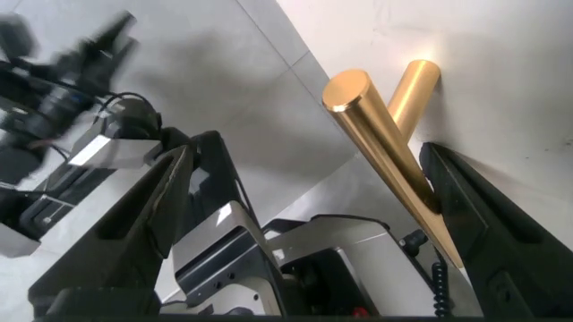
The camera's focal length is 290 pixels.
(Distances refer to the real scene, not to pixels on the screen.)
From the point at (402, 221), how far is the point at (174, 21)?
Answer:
Looks like 70.5 cm.
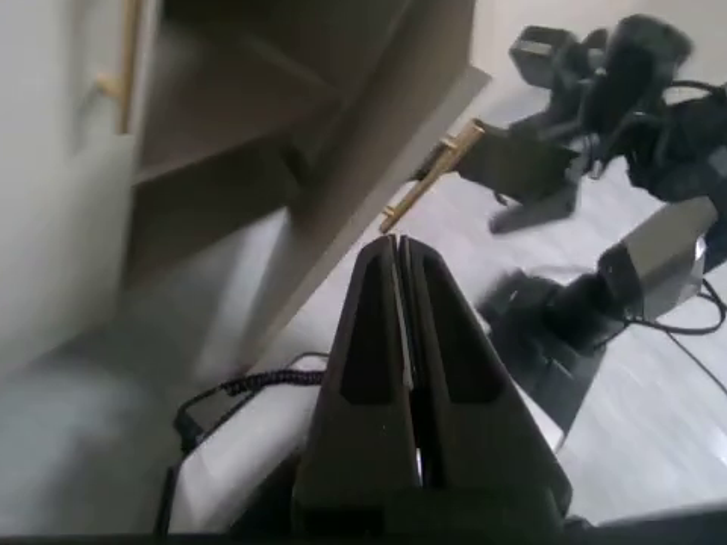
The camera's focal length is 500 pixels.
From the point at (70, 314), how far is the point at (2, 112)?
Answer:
Looks like 41.5 cm.
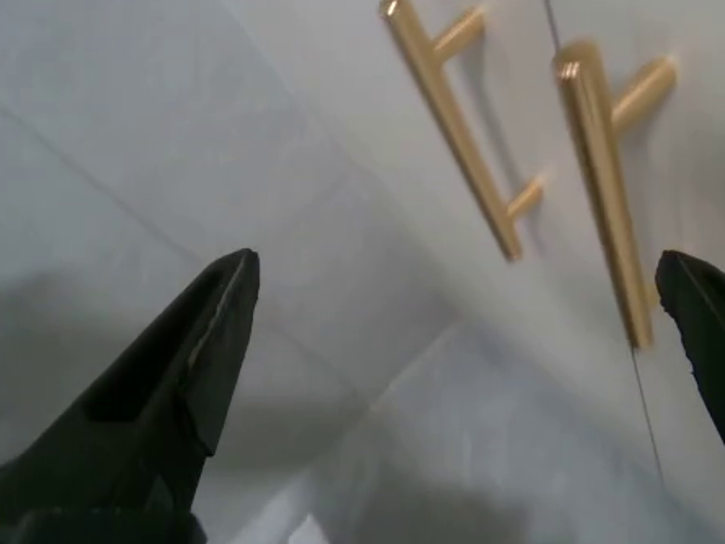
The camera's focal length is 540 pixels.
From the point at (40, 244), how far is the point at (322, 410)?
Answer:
Looks like 48.9 cm.
